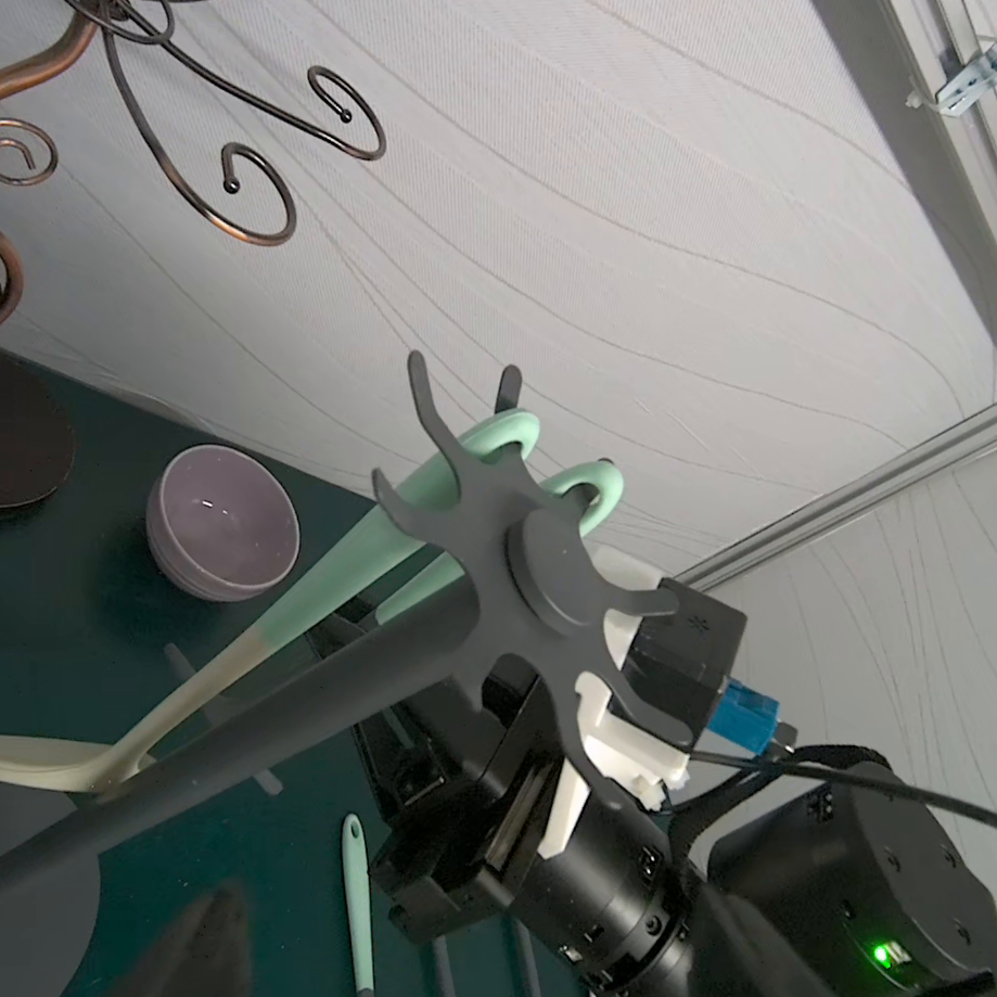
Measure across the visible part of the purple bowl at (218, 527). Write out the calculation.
True span ~ 11.5 cm
Edge pixels: (158, 565), (279, 484)
Apparent span = sqrt((279 - 158)**2 + (565 - 484)**2) = 146 px
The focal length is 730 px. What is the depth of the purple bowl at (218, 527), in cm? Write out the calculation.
Distance = focal length * true span / apparent span = 730 * 11.5 / 146 = 57.5 cm
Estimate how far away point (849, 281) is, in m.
0.631
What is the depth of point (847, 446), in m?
0.837
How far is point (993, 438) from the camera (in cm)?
80.4
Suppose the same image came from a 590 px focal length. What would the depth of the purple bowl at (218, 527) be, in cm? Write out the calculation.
Distance = focal length * true span / apparent span = 590 * 11.5 / 146 = 46.5 cm
